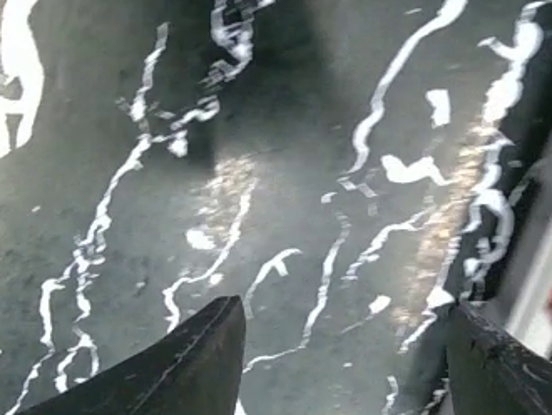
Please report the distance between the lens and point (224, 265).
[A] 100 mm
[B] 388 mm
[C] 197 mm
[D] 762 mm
[C]
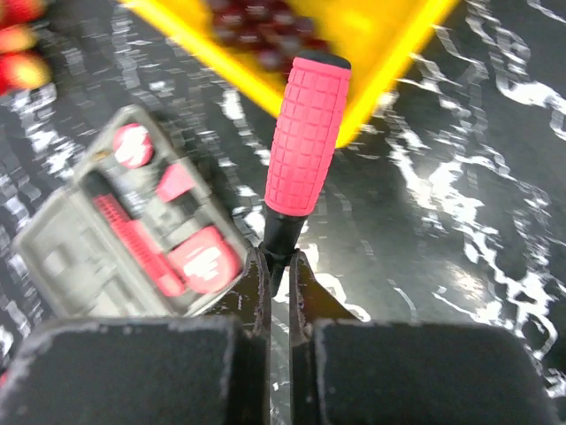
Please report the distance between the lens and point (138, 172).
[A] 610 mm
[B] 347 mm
[B]
